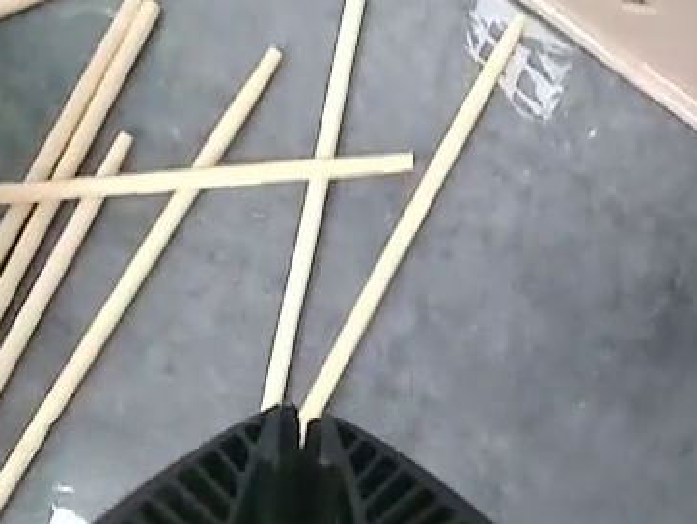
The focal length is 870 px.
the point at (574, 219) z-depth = 25.6 centimetres
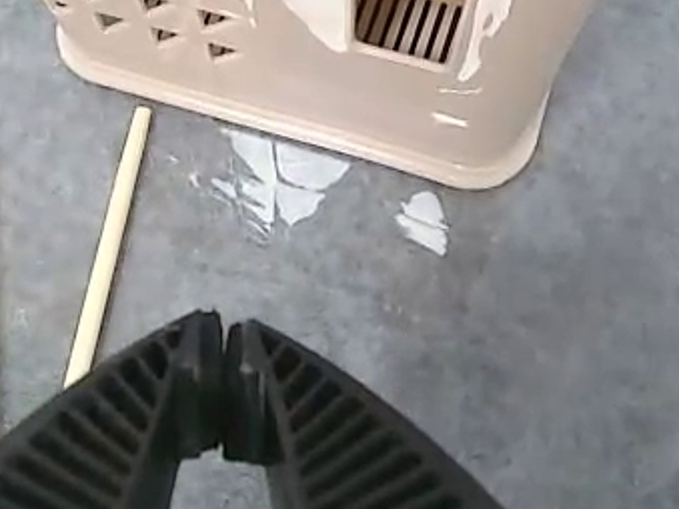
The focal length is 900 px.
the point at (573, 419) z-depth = 23.6 centimetres
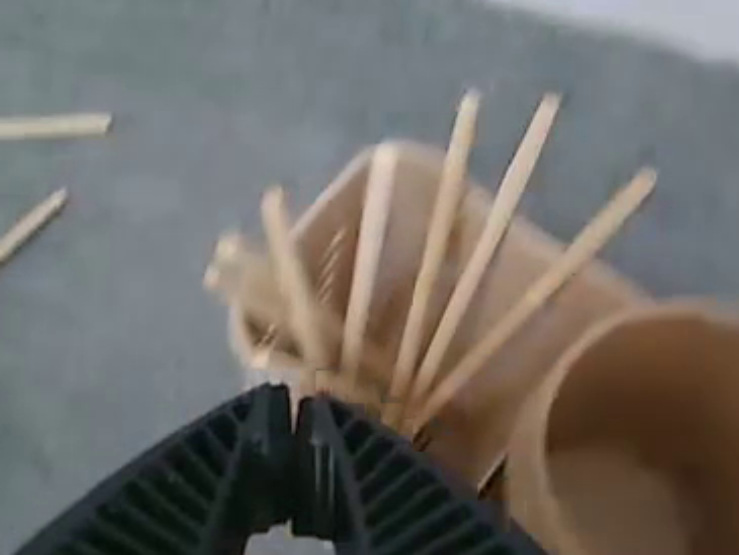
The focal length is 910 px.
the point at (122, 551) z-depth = 9.4 centimetres
